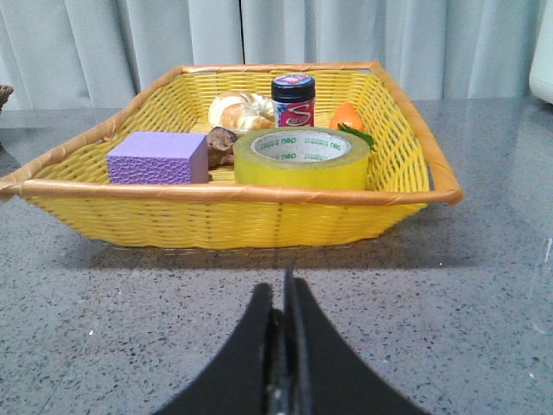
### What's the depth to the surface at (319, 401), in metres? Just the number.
0.063

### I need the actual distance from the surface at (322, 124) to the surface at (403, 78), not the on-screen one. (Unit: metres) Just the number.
0.230

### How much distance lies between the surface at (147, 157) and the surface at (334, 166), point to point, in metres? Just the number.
0.138

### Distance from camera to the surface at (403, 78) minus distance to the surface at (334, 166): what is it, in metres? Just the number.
0.402

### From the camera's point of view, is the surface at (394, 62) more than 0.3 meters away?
Yep

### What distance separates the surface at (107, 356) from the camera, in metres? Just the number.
0.223

